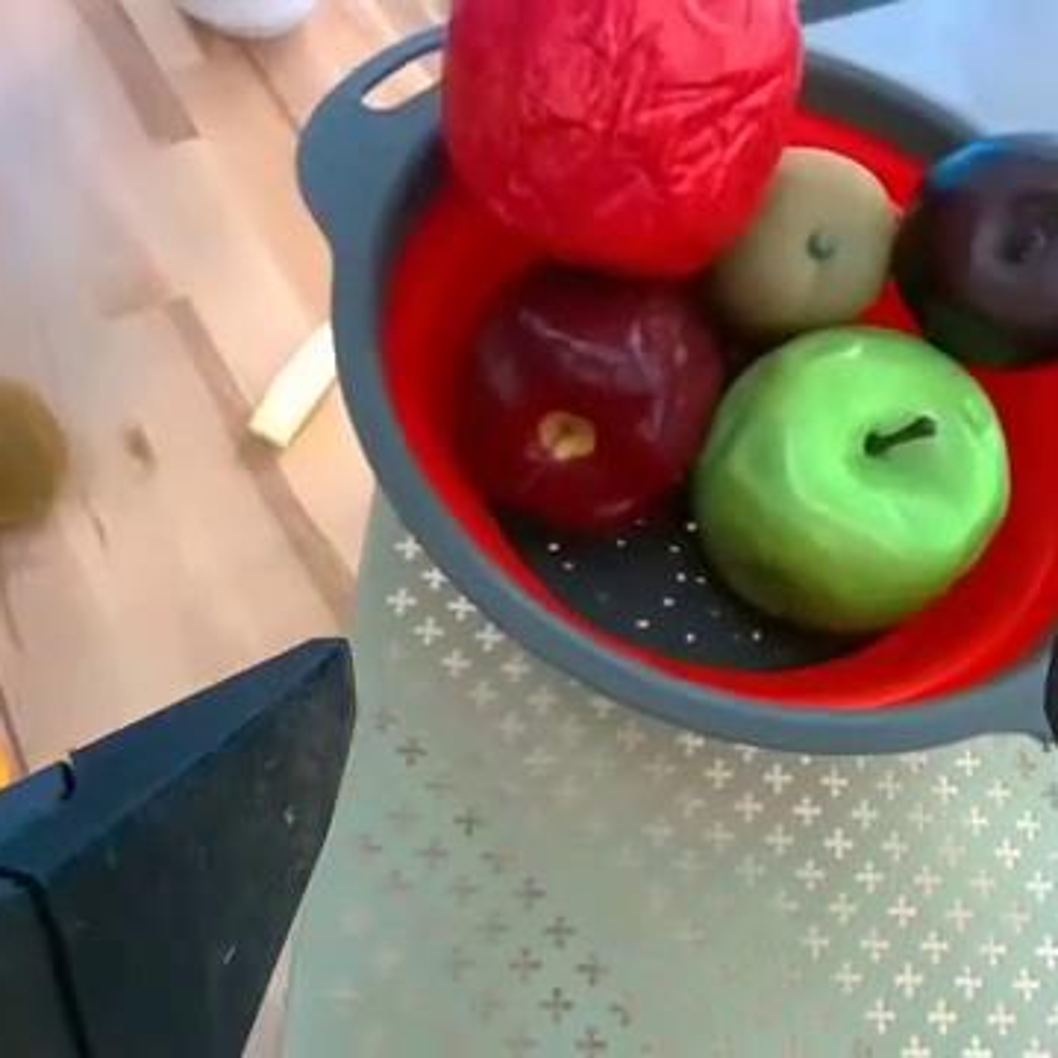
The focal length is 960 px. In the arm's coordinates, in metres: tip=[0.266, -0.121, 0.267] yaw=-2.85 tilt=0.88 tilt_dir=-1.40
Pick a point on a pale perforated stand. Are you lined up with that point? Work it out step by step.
Pale perforated stand: at (671, 880)
Going straight down, the gripper lands at: (599, 886)
Offset right in the image ≈ 0.019 m
Offset up in the image ≈ 0.003 m
Image right, in the arm's axes = (cos(yaw), sin(yaw)) = (cos(-2.85), sin(-2.85)) = (-0.958, -0.287)
Image up, in the arm's axes = (-sin(yaw), cos(yaw)) = (0.287, -0.958)
Move = offset right × image right + offset up × image up = 0.019 × (-0.958, -0.287) + 0.003 × (0.287, -0.958) = (-0.017, -0.008) m
Target = tip + move = (0.266, -0.121) + (-0.017, -0.008) = (0.249, -0.129) m
Length of the move = √((-0.017)² + (-0.008)²) = 0.019 m
Lined up (within 0.02 m)? 0.019 < 0.02, so yes
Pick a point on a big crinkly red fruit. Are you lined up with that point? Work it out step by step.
Big crinkly red fruit: at (618, 119)
Going straight down, the gripper lands at: (599, 886)
Offset right in the image ≈ -0.012 m
Offset up in the image ≈ 0.120 m
Image right, in the arm's axes = (cos(yaw), sin(yaw)) = (cos(-2.85), sin(-2.85)) = (-0.958, -0.287)
Image up, in the arm's axes = (-sin(yaw), cos(yaw)) = (0.287, -0.958)
Move = offset right × image right + offset up × image up = -0.012 × (-0.958, -0.287) + 0.120 × (0.287, -0.958) = (0.046, -0.112) m
Target = tip + move = (0.266, -0.121) + (0.046, -0.112) = (0.312, -0.233) m
Length of the move = √(0.046² + (-0.112)²) = 0.121 m
Lined up (within 0.02 m)? 0.121 ≥ 0.02, so no
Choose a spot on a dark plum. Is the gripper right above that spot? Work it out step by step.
Dark plum: at (1035, 242)
Going straight down, the gripper lands at: (599, 886)
Offset right in the image ≈ 0.086 m
Offset up in the image ≈ 0.123 m
Image right, in the arm's axes = (cos(yaw), sin(yaw)) = (cos(-2.85), sin(-2.85)) = (-0.958, -0.287)
Image up, in the arm's axes = (-sin(yaw), cos(yaw)) = (0.287, -0.958)
Move = offset right × image right + offset up × image up = 0.086 × (-0.958, -0.287) + 0.123 × (0.287, -0.958) = (-0.047, -0.143) m
Target = tip + move = (0.266, -0.121) + (-0.047, -0.143) = (0.219, -0.264) m
Length of the move = √((-0.047)² + (-0.143)²) = 0.151 m
Lined up (within 0.02 m)? 0.151 ≥ 0.02, so no
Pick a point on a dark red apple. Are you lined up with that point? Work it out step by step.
Dark red apple: at (592, 398)
Going straight down, the gripper lands at: (599, 886)
Offset right in the image ≈ -0.010 m
Offset up in the image ≈ 0.094 m
Image right, in the arm's axes = (cos(yaw), sin(yaw)) = (cos(-2.85), sin(-2.85)) = (-0.958, -0.287)
Image up, in the arm's axes = (-sin(yaw), cos(yaw)) = (0.287, -0.958)
Move = offset right × image right + offset up × image up = -0.010 × (-0.958, -0.287) + 0.094 × (0.287, -0.958) = (0.037, -0.087) m
Target = tip + move = (0.266, -0.121) + (0.037, -0.087) = (0.303, -0.208) m
Length of the move = √(0.037² + (-0.087)²) = 0.095 m
Lined up (within 0.02 m)? 0.095 ≥ 0.02, so no
